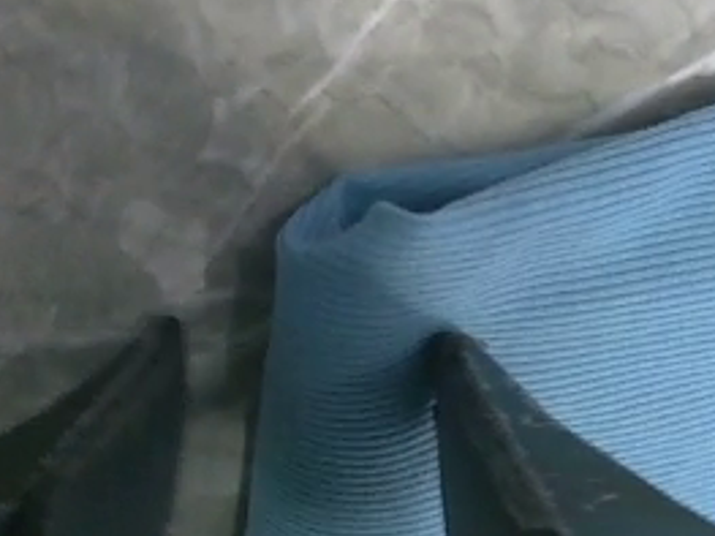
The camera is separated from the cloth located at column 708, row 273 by 169 mm.
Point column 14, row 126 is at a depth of 122 mm.
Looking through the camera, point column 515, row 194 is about 147 mm away.
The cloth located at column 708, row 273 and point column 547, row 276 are 31 mm apart.
